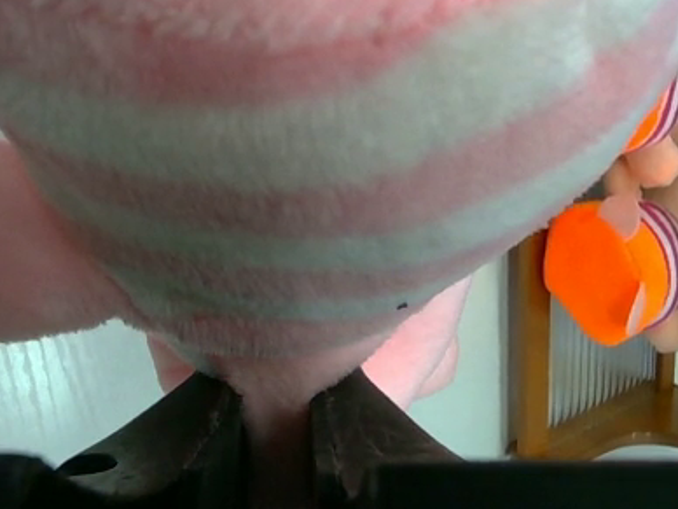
> Looking at this photo, what's the depth of point (359,292) (cm)? Just the number.
8.5
> Estimate how far from the lens point (215,137) is. Answer in cm. Just the number.
6.6
> What is the depth value of point (112,228) (cm)? Just the number.
7.9
> which one is more distant point (88,254) or point (581,443)
point (581,443)
> How far is point (88,254) located from point (481,214) (cm)? Just the number.
4.9
> Where along the depth axis is point (481,214), counting from the camera (cm)? Just the number.
7.7
> How far away from the viewer does point (360,226) sit (cm)? Just the number.
7.5
